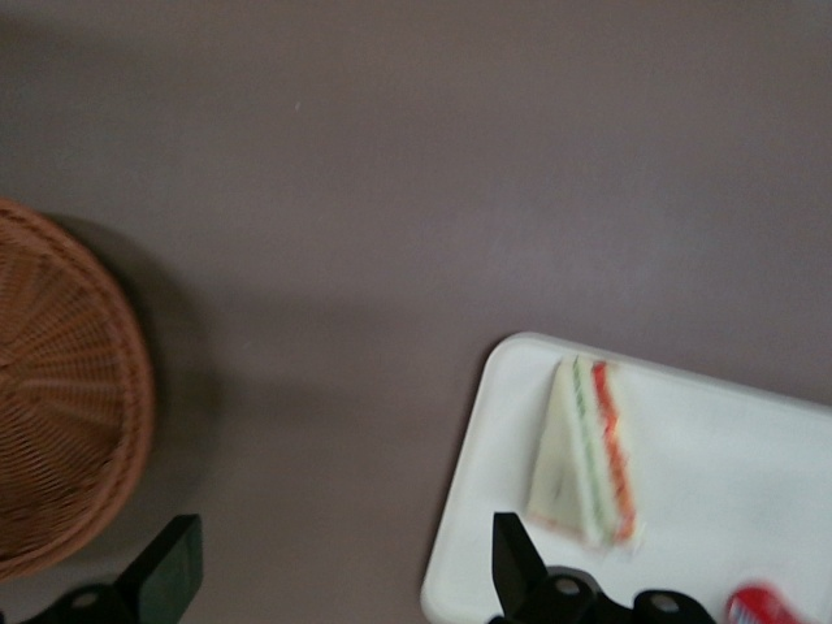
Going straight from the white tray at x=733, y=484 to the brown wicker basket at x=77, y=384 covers 560 millimetres.
